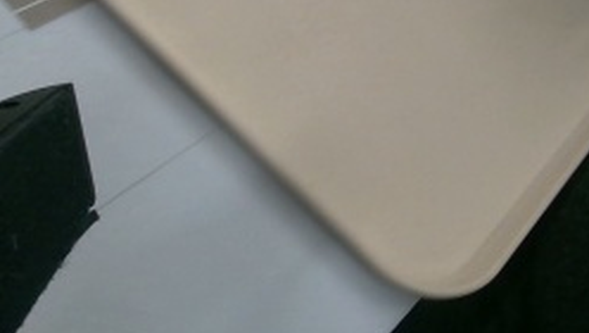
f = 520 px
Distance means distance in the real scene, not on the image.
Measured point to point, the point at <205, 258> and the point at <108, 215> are 4.0 cm apart.
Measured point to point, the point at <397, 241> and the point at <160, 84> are 12.2 cm apart.
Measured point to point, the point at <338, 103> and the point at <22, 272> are 17.9 cm apart.
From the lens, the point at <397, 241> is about 20.8 cm away.
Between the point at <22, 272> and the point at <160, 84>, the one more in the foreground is the point at <22, 272>.
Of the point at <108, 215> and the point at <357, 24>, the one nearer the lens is the point at <108, 215>.
